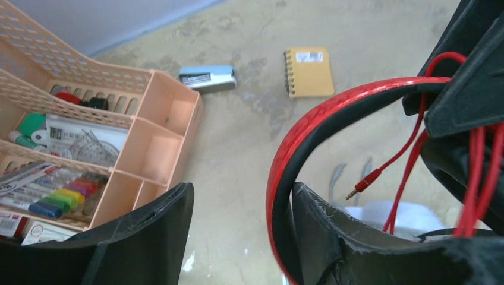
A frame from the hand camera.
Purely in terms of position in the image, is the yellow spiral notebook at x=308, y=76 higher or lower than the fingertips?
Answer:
In the image, the yellow spiral notebook at x=308, y=76 appears higher than the fingertips.
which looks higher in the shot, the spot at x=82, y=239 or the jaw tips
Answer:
The jaw tips are higher in the shot.
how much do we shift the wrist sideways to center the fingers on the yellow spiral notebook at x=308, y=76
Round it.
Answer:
Just about 11cm right.
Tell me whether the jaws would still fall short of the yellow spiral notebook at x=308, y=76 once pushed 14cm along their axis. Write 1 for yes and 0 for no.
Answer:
1
